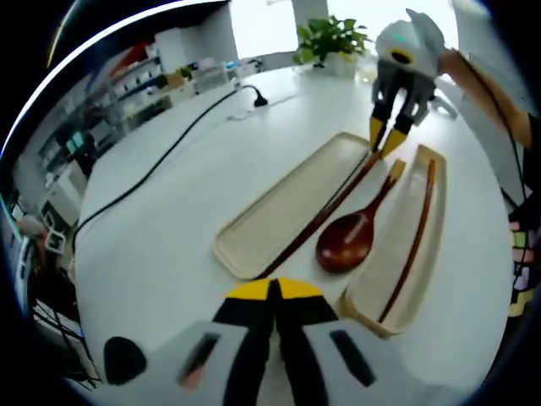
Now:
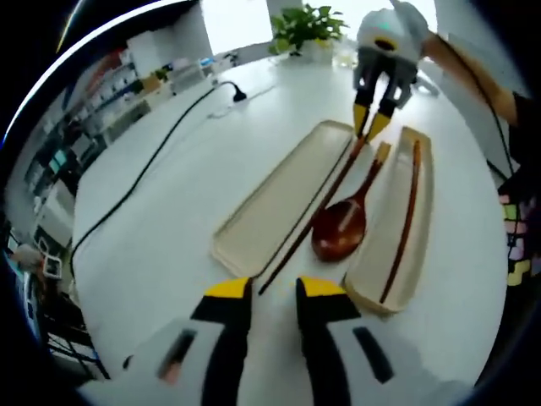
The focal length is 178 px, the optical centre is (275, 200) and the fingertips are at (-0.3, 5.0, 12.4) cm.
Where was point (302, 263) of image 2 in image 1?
[304, 271]
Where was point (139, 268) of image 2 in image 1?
[138, 258]
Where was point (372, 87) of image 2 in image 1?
[390, 102]
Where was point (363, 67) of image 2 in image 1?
[381, 80]
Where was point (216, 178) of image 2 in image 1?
[227, 179]
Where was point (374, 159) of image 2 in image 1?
[388, 175]
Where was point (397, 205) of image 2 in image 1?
[407, 223]
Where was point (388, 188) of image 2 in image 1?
[399, 205]
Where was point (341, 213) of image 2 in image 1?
[349, 225]
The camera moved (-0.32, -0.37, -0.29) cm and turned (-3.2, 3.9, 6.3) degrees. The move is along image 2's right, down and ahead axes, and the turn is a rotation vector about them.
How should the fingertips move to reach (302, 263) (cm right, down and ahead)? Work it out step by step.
Same point in image 1: (304, 271)
Lens distortion: small
With the camera's turn undone = (304, 271) rotated by (3.2, -3.9, -6.3) degrees = (298, 256)
Parallax in y = 256 - 263 = -7 px, too small to triangulate
Depth ≈ 13.0 cm
Right of the camera ≈ 2.0 cm
Down from the camera ≈ 4.9 cm
Offset = (right, down, depth) - fingertips = (2.0, 4.9, 13.0) - (-0.3, 5.0, 12.4) = (2.3, -0.1, 0.6) cm
Would the fingertips close on that exact spot? maybe
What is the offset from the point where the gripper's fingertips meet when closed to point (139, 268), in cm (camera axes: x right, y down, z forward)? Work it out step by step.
Same point in image 1: (138, 258)
Lens distortion: too large to triangulate
Depth ≈ 14.1 cm
Right of the camera ≈ -15.1 cm
Down from the camera ≈ 7.5 cm
Offset = (right, down, depth) - fingertips = (-15.1, 7.5, 14.1) - (-0.3, 5.0, 12.4) = (-14.8, 2.5, 1.7) cm
Would the fingertips close on that exact spot? no
